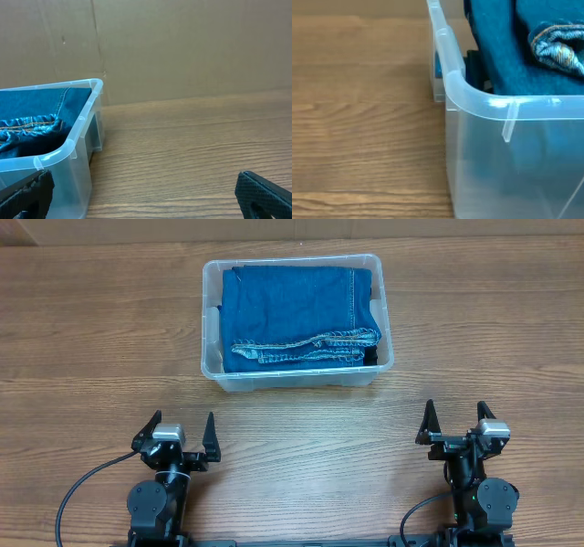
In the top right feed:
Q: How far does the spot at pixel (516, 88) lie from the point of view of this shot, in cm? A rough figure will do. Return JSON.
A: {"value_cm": 23}
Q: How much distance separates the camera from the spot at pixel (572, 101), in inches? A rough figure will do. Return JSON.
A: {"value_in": 7}
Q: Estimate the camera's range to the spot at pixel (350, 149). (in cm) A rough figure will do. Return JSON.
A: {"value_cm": 34}
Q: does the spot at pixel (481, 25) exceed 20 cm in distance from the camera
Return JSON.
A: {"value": true}
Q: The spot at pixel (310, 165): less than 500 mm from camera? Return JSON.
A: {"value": true}
